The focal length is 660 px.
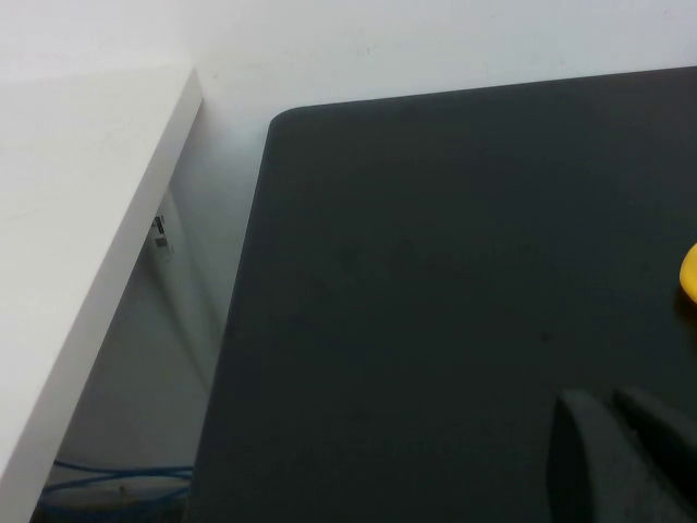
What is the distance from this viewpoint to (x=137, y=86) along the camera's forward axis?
2.191ft

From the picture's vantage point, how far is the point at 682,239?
472 mm

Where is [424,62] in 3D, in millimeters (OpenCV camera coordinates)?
(73, -207, 670)

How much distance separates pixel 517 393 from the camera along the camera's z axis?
38.4 centimetres

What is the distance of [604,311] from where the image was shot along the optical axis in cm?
42.7

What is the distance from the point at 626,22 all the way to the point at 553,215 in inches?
10.24

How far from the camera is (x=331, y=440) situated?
37.3 cm

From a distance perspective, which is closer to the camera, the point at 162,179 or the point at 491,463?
the point at 491,463

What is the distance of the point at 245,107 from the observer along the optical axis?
0.707m

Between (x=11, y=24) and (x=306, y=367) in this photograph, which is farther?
(x=11, y=24)

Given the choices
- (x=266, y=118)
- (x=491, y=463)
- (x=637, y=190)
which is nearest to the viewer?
(x=491, y=463)

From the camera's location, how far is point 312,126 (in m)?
0.659

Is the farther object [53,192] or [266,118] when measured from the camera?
[266,118]

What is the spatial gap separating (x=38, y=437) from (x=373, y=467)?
179 mm

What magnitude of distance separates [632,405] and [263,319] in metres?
0.363

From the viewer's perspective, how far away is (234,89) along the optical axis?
69.4cm

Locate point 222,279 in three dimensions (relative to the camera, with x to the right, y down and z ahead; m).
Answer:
(-0.168, 0.015, 0.868)

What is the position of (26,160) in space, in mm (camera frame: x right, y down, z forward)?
(-277, -92, 570)

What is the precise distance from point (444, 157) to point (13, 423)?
0.398 m

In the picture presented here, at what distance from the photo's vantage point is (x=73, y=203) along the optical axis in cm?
51.0

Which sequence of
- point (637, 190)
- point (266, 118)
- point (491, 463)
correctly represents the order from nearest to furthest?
1. point (491, 463)
2. point (637, 190)
3. point (266, 118)

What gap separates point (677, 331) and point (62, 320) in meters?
0.374

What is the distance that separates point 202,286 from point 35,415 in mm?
475
